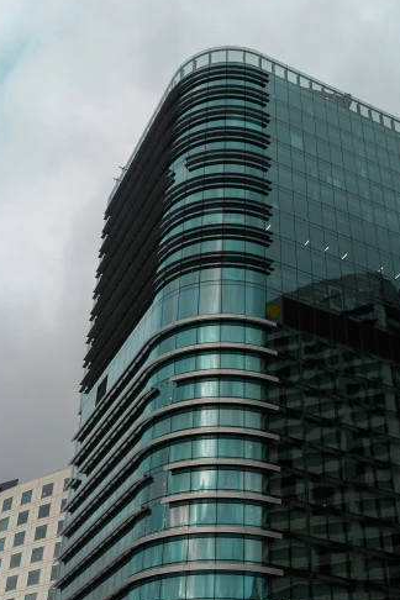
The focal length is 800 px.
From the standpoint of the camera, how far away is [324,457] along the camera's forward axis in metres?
68.0

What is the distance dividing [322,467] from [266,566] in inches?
444

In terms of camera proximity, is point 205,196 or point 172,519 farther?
point 205,196

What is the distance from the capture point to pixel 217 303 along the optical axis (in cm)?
7185

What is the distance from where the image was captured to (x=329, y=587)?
202 feet

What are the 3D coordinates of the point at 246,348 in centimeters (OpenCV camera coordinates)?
(401, 423, 6909)

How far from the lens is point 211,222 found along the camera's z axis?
76720 millimetres

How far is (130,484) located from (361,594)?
851 inches

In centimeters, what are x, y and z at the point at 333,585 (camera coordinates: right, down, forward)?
(1058, 2257, 6173)

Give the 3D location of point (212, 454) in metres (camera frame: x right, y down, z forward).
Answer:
(1.04, 12.52, 64.04)

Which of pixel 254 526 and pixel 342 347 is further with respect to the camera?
pixel 342 347

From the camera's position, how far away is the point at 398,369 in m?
78.2

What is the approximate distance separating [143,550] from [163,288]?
25.0 metres

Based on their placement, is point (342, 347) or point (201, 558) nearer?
point (201, 558)

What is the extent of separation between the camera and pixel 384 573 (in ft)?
213

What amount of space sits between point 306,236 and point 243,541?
1280 inches

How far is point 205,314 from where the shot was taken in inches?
2813

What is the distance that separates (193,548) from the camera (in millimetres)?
60223

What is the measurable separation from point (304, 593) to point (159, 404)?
20088 mm

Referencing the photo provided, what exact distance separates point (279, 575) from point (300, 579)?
1988 millimetres

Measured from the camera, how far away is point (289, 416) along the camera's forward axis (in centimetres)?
6804
